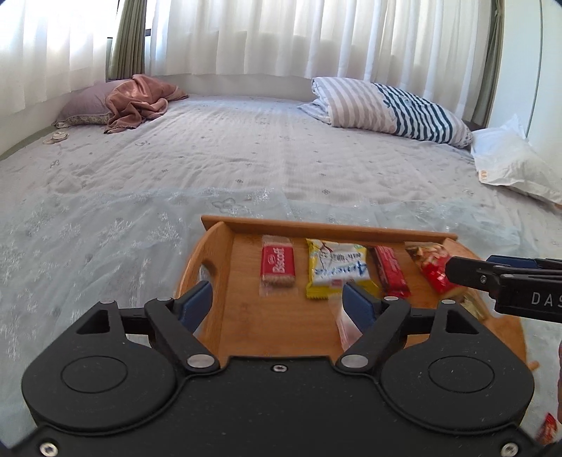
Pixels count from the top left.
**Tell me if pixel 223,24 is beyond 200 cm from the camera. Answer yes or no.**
no

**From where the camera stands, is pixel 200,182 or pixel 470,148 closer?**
pixel 200,182

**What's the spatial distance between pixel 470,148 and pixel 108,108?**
171.2 cm

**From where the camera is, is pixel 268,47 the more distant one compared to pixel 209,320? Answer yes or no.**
yes

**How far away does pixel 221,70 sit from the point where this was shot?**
128.4 cm

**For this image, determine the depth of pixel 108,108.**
72.9 cm

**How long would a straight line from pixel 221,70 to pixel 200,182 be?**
117.6 cm

